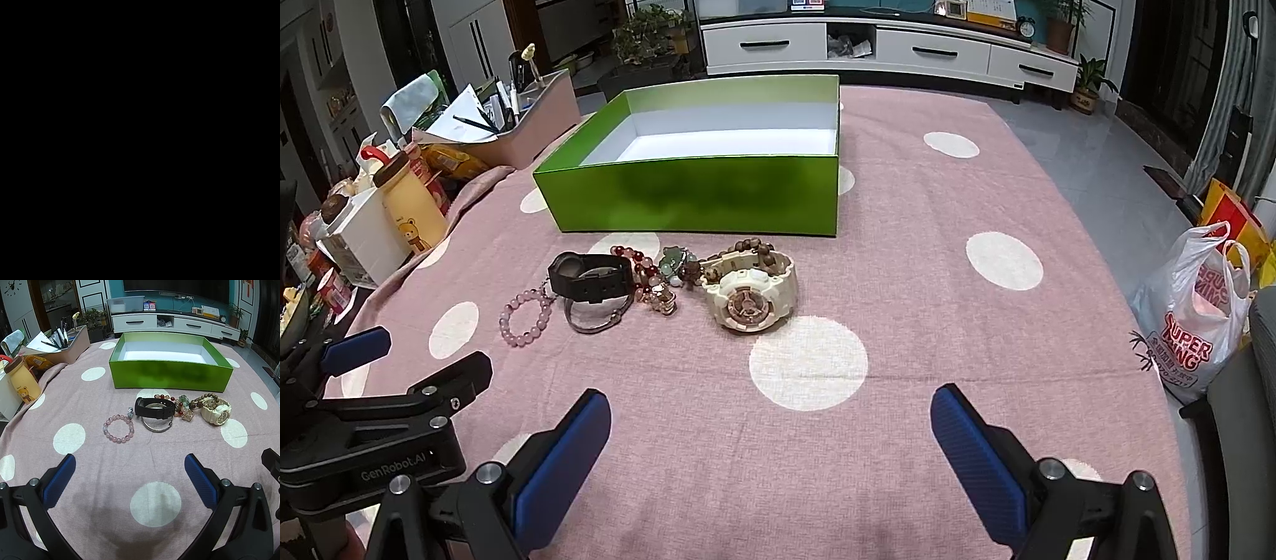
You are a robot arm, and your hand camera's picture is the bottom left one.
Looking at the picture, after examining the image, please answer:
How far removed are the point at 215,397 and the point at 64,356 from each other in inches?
18.82

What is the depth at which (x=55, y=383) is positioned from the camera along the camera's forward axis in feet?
1.092

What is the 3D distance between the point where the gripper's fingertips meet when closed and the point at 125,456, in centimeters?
8.1

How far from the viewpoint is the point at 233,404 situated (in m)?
0.264

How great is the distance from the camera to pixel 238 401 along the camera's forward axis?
0.269 m

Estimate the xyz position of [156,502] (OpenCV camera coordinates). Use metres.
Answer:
(0.026, 0.117, 0.161)

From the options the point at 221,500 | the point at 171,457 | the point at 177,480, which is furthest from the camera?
the point at 171,457

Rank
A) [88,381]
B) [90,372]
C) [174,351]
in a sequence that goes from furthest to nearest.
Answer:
[174,351] > [90,372] > [88,381]

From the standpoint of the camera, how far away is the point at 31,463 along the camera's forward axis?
0.188 m

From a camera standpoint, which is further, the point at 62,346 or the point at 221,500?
the point at 62,346

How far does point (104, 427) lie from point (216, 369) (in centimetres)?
25.9

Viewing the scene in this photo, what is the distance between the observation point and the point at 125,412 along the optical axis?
259 millimetres

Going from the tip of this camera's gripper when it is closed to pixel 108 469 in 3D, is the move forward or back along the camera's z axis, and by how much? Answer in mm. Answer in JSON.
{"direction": "forward", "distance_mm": 62}

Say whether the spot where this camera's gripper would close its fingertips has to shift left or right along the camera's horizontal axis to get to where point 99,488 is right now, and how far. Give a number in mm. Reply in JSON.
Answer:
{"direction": "left", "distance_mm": 49}

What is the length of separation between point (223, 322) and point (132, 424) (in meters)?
2.285

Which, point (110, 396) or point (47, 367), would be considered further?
point (47, 367)

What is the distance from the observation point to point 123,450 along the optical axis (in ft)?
0.695

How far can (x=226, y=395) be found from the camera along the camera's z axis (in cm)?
28.3

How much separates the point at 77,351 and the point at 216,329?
6.726ft

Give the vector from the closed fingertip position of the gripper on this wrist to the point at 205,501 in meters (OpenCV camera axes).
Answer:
(0.055, 0.022, -0.063)

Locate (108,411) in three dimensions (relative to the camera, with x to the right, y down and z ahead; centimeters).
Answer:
(-6.2, -1.6, 26.1)

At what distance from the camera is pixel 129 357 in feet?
1.274

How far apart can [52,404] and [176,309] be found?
219.7cm

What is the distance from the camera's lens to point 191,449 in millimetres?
208

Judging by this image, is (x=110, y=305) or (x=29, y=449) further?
(x=110, y=305)

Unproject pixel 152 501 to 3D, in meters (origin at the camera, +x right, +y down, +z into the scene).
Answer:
(0.020, 0.116, 0.162)

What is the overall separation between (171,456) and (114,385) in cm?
20.9
